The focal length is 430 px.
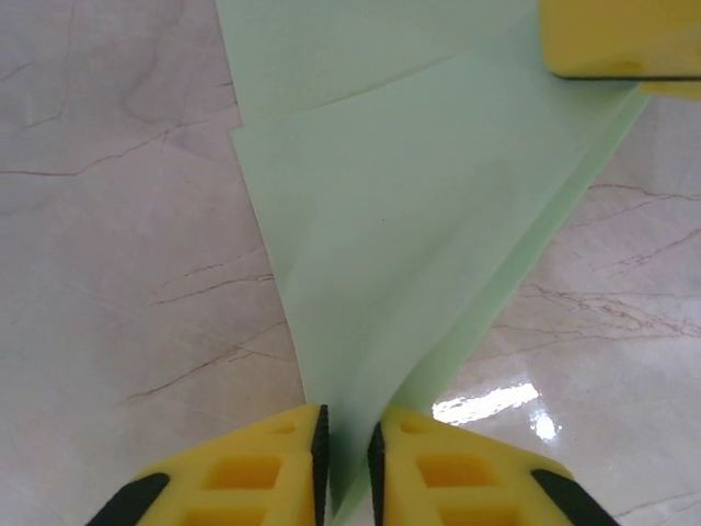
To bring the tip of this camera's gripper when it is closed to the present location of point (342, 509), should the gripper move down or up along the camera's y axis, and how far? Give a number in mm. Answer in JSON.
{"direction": "down", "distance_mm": 21}

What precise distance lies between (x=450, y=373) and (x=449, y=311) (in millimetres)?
15

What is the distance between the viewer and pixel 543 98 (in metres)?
0.096

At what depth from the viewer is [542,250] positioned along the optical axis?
0.330 feet

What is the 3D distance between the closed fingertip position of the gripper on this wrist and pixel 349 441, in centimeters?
0.6

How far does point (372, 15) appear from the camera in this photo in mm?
93

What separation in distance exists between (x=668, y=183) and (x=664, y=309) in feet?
0.100

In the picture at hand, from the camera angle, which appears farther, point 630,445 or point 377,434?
point 630,445

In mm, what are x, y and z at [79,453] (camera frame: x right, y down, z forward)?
(-59, 42, 94)

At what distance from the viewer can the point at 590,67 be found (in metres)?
0.068

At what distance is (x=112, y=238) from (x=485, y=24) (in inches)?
3.71

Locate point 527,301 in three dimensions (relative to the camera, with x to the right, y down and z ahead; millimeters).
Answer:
(43, 9, 101)

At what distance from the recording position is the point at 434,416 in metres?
0.101

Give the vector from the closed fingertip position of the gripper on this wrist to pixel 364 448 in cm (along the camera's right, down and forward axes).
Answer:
(0.4, 0.6, 0.2)

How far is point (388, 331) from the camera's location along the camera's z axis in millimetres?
100

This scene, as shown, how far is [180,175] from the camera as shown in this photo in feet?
0.302

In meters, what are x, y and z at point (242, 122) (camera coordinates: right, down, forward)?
(-0.022, -0.031, 0.092)

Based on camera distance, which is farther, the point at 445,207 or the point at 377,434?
the point at 445,207

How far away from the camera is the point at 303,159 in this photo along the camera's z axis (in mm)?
94

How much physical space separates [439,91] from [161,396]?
92mm

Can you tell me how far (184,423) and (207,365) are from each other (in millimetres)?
14

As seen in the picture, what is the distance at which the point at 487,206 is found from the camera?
9.7 cm

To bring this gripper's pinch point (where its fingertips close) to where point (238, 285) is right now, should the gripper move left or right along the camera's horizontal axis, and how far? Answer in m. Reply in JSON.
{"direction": "left", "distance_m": 0.024}

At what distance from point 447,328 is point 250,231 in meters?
0.050
